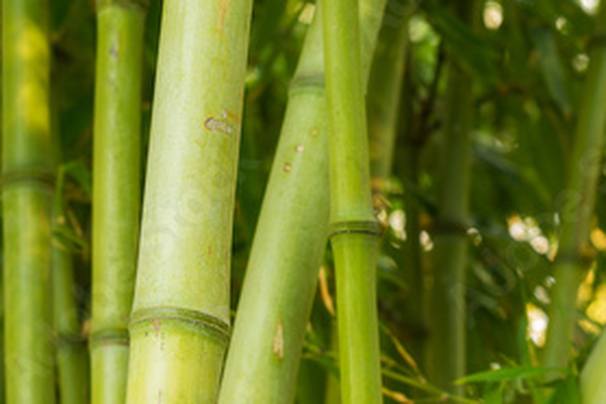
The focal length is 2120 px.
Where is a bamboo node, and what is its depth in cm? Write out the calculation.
Position in the image: (181, 320)
Edge pixels: (131, 316), (229, 329)
Span in pixels = sqrt((229 - 131)^2 + (329 - 316)^2) = 99 px
Physical span: about 5.6 cm
Distance = focal length * physical span / span in pixels = 2120 * 5.6 / 99 = 119.9 cm
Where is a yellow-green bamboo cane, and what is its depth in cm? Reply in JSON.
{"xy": [598, 109], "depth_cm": 193.0}
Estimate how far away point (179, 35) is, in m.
1.241
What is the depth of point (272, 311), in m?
1.389
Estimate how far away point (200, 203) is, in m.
1.215
